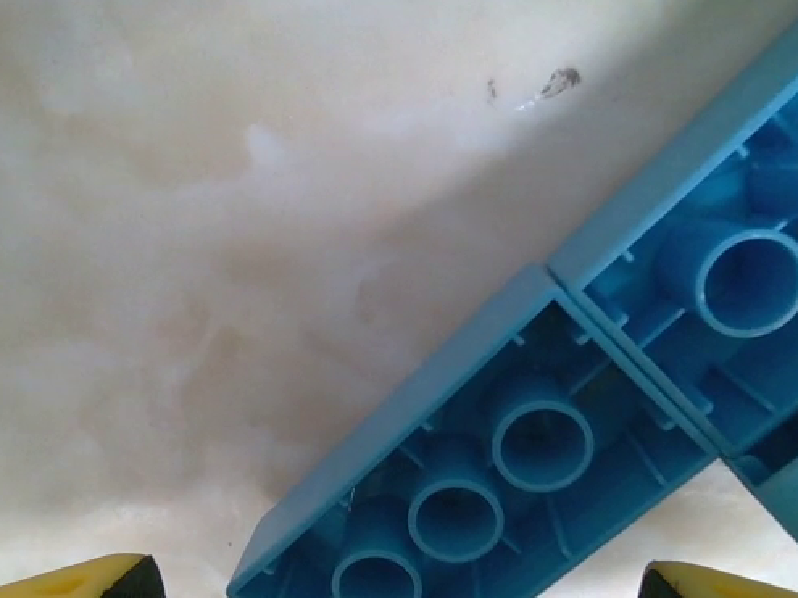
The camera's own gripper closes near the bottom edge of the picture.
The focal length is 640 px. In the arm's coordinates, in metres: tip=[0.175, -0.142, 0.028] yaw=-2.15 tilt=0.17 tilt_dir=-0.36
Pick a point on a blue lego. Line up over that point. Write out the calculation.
Blue lego: pixel (519, 448)
Where the gripper would land: (397, 589)
Offset right in the image ~ 0.017 m
Offset up in the image ~ 0.023 m
Image right, in the arm's axes = (cos(yaw), sin(yaw)) = (cos(-2.15), sin(-2.15)) = (-0.547, -0.837)
Image up, in the arm's axes = (-sin(yaw), cos(yaw)) = (0.837, -0.547)
Move = offset right * image right + offset up * image up = 0.017 * (-0.547, -0.837) + 0.023 * (0.837, -0.547) = (0.010, -0.027) m
Goal = tip + move = (0.175, -0.142) + (0.010, -0.027) = (0.185, -0.169) m
Distance to move = sqrt(0.010**2 + (-0.027)**2) = 0.029 m
Lined up before the move (within 0.02 m)? 0.029 >= 0.02, so no
